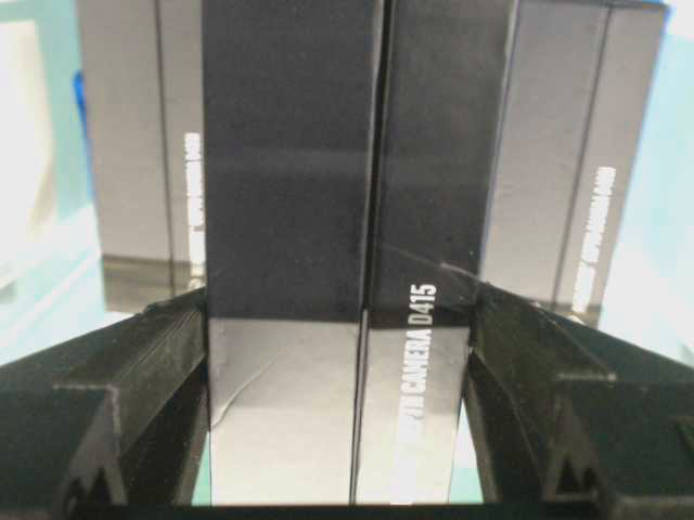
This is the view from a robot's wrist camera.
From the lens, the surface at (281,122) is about 12cm away.
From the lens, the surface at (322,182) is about 12cm away.
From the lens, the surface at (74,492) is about 8cm away.
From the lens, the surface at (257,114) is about 11cm away.
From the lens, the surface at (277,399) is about 14cm away.
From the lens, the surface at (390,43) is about 11cm away.
